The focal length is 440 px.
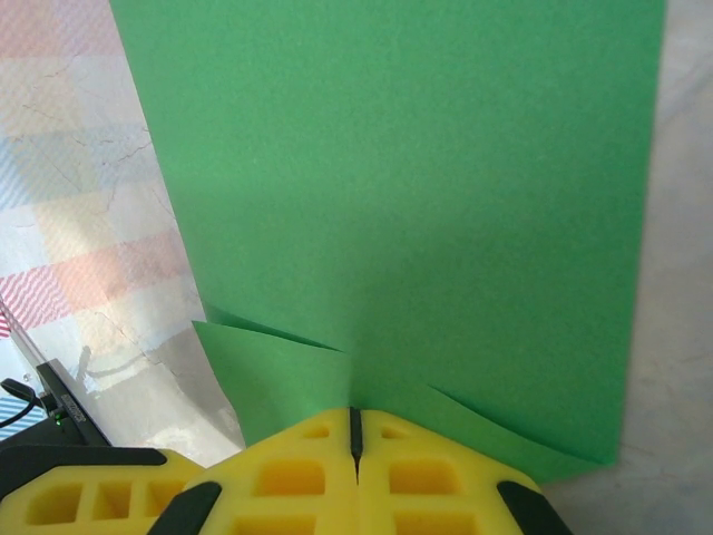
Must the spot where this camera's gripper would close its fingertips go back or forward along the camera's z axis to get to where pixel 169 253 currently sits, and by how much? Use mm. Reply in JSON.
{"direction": "forward", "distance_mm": 42}

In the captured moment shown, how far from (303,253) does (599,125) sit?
0.187 ft

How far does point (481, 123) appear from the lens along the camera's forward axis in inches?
2.16

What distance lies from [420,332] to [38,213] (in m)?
0.25

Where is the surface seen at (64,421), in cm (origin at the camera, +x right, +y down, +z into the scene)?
(-24.8, 13.2, 37.4)

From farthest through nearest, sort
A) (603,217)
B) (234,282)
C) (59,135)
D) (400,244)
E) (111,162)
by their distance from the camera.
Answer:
(59,135), (111,162), (234,282), (400,244), (603,217)

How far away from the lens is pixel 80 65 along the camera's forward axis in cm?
13.3

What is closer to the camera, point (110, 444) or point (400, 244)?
point (400, 244)

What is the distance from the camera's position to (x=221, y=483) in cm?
6.4

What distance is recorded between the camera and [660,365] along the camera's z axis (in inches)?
1.98

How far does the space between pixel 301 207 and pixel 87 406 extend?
364 mm

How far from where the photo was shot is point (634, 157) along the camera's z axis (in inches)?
1.78

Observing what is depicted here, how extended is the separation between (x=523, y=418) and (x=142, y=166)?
11.9 centimetres

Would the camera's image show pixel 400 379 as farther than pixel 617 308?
Yes

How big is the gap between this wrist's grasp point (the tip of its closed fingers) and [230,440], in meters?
0.08

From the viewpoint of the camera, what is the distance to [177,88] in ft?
0.33

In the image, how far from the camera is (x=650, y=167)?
0.04m

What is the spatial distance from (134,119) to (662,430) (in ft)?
0.44

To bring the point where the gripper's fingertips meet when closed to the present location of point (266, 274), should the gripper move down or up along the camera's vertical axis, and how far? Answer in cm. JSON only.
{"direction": "up", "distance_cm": 3.4}

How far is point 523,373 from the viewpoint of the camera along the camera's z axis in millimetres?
63

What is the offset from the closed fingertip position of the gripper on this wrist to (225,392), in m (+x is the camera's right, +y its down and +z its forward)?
(-0.040, 0.003, 0.040)

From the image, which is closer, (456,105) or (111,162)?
(456,105)

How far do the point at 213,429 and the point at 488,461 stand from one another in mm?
123

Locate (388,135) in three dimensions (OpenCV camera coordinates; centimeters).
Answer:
(0.5, -2.0, 6.5)

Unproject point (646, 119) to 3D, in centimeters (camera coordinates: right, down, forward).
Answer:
(3.0, -1.5, 4.3)

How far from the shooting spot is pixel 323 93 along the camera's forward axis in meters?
0.07

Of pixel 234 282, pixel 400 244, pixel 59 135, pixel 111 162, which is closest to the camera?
pixel 400 244
